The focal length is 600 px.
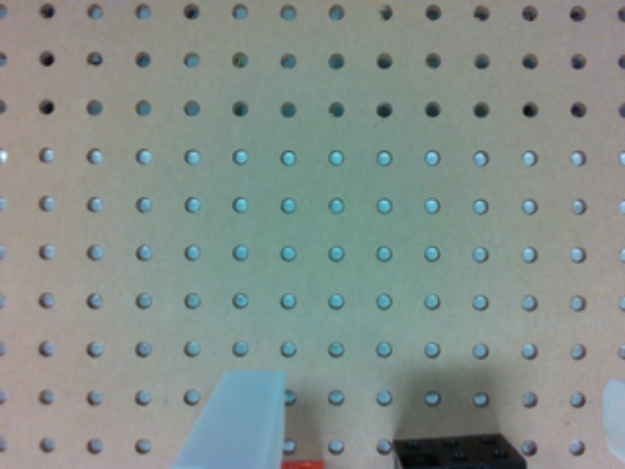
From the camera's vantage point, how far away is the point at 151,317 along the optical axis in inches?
12.29

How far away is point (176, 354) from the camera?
1.024ft

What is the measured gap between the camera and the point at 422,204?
31.1cm

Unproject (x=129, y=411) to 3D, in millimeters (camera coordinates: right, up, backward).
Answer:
(-95, -92, -312)

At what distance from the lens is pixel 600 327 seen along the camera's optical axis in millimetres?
310

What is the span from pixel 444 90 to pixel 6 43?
22.8 cm

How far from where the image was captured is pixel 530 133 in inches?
12.26

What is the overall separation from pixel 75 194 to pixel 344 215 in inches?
5.51

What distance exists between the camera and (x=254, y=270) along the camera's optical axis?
31.2cm

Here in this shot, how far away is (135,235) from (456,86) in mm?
183

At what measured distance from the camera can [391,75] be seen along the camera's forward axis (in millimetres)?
312

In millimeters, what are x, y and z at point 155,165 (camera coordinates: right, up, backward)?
(-83, 36, -312)

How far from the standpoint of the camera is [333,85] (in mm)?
312

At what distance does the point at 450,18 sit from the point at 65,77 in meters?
0.201

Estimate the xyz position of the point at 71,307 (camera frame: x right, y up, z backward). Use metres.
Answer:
(-0.126, -0.038, -0.312)

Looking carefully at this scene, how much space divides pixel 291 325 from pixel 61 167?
0.475 ft

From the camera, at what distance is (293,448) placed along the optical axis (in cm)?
31.4

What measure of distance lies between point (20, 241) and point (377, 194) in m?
0.187
